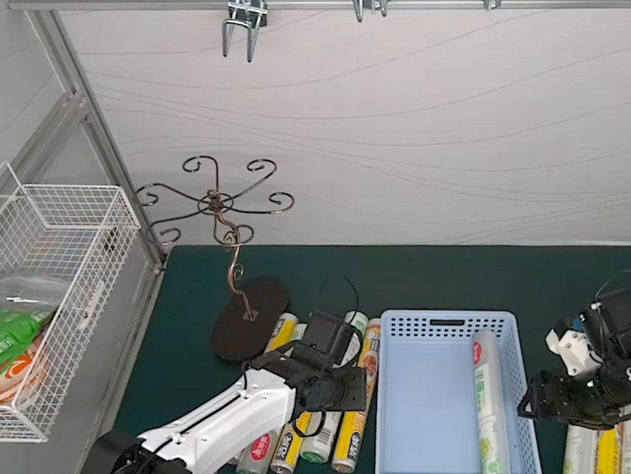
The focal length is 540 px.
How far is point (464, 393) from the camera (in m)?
0.993
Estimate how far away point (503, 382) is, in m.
0.980
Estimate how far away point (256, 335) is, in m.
1.072
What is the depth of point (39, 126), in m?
0.863
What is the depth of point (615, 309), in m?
0.619
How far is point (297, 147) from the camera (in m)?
1.068
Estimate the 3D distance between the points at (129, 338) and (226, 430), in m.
0.726
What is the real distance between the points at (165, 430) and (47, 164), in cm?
57.1
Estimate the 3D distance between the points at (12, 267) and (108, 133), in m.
0.370
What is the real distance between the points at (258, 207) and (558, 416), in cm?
54.6
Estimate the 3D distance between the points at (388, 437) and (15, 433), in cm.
53.7
